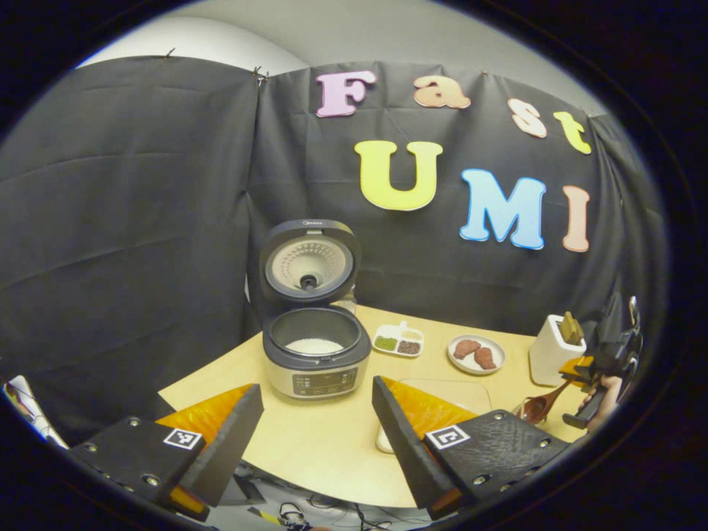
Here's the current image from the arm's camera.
The photo places the point at 345,304 at a depth of 747 mm.
The point at 212,188 lies at roughly 848 mm from the camera.
The 3D distance between the point at 459,198 and the point at 271,195 comes to 838 mm.
Measured in 3D, the distance from the point at 223,299 to the point at 491,175 is 1315 mm.
From the point at 135,219 to the point at 212,188 it is 384 mm.
For the point at 459,198 versus the point at 271,195, the deeper object is the point at 271,195.
Comparing the point at 135,219 and the point at 223,299, the smaller distance from the camera belongs to the point at 135,219.
